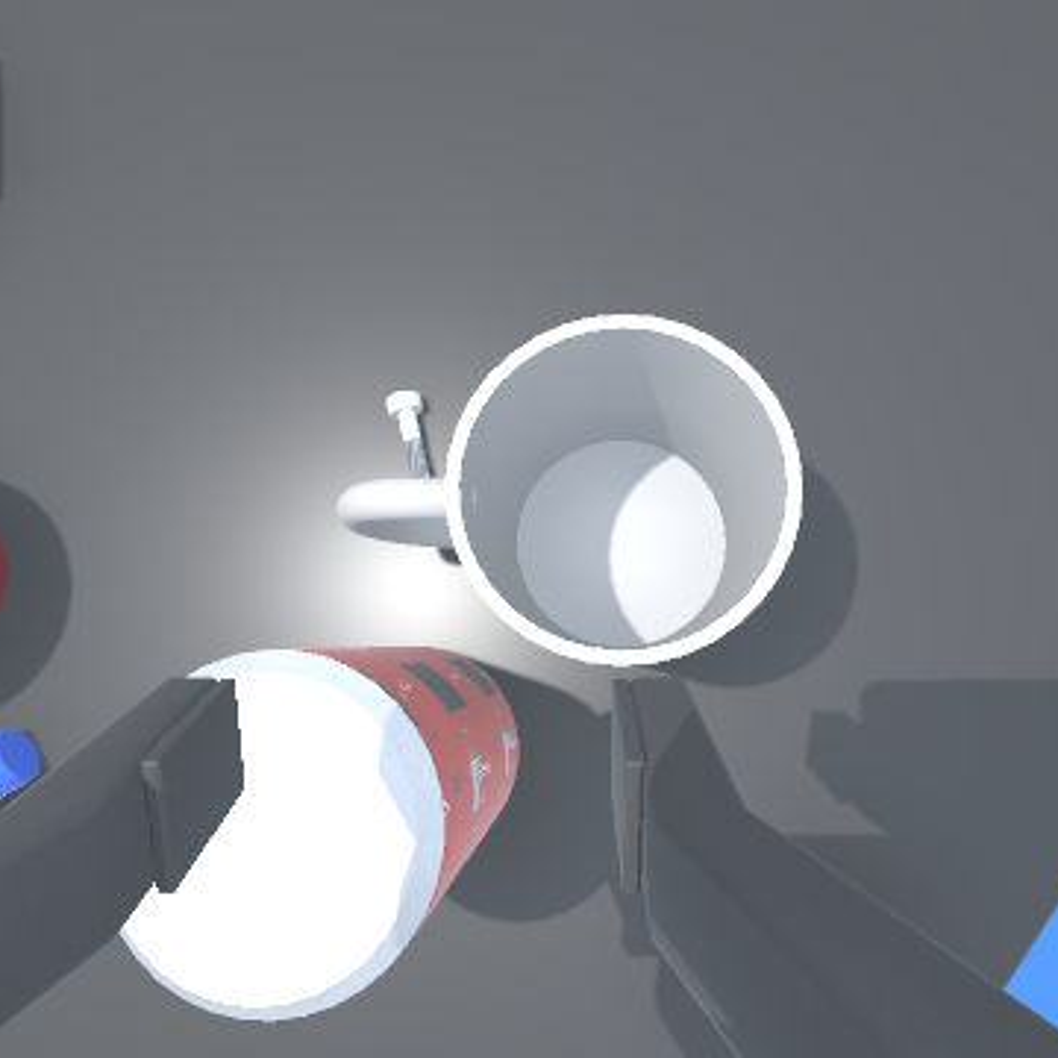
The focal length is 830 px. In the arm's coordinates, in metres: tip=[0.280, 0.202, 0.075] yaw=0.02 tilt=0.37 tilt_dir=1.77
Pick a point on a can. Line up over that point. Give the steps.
Can: at (330, 827)
Where the gripper would land: (543, 677)
Error right in the picture ≈ -0.027 m
Error up in the picture ≈ -0.020 m
Picture right, in the arm's axes = (cos(yaw), sin(yaw)) = (cos(0.02), sin(0.02)) = (1.000, 0.020)
Picture up, in the arm's axes = (-sin(yaw), cos(yaw)) = (-0.020, 1.000)
Move = error right · picture right + error up · picture up = -0.027 · (1.000, 0.020) + (-0.020) · (-0.020, 1.000) = (-0.027, -0.021) m
Target = tip + move = (0.280, 0.202) + (-0.027, -0.021) = (0.253, 0.181) m
Distance to move = √((-0.027)² + (-0.021)²) = 0.034 m
Lined up before the move (within 0.02 m)? 0.034 ≥ 0.02, so no
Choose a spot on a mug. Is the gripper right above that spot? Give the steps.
Mug: at (609, 492)
Where the gripper would land: (543, 677)
Error right in the picture ≈ 0.022 m
Error up in the picture ≈ 0.061 m
Picture right, in the arm's axes = (cos(yaw), sin(yaw)) = (cos(0.02), sin(0.02)) = (1.000, 0.020)
Picture up, in the arm's axes = (-sin(yaw), cos(yaw)) = (-0.020, 1.000)
Move = error right · picture right + error up · picture up = 0.022 · (1.000, 0.020) + 0.061 · (-0.020, 1.000) = (0.021, 0.061) m
Target = tip + move = (0.280, 0.202) + (0.021, 0.061) = (0.301, 0.263) m
Distance to move = √(0.021² + 0.061²) = 0.065 m
Lined up (within 0.02 m)? 0.065 ≥ 0.02, so no
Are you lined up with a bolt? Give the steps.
Bolt: at (407, 418)
Where the gripper would land: (543, 677)
Error right in the picture ≈ -0.045 m
Error up in the picture ≈ 0.086 m
Picture right, in the arm's axes = (cos(yaw), sin(yaw)) = (cos(0.02), sin(0.02)) = (1.000, 0.020)
Picture up, in the arm's axes = (-sin(yaw), cos(yaw)) = (-0.020, 1.000)
Move = error right · picture right + error up · picture up = -0.045 · (1.000, 0.020) + 0.086 · (-0.020, 1.000) = (-0.047, 0.085) m
Target = tip + move = (0.280, 0.202) + (-0.047, 0.085) = (0.233, 0.287) m
Distance to move = √((-0.047)² + 0.085²) = 0.097 m
Lined up (within 0.02 m)? 0.097 ≥ 0.02, so no
